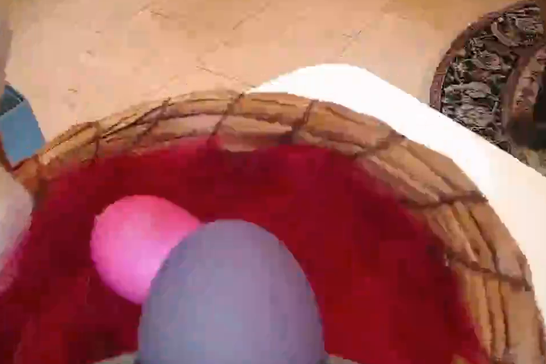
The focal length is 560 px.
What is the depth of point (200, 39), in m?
1.96
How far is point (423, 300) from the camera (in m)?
0.20
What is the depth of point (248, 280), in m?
0.12
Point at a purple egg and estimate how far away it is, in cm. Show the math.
Pixel: (230, 340)
Opposite edges: (139, 353), (322, 334)
Size in the image = sqrt((322 - 139)**2 + (353 - 334)**2) = 184 px
Actual size ~ 3.9 cm
Distance from the camera = focal length * actual size / size in the image = 560 * 3.9 / 184 = 11.9 cm
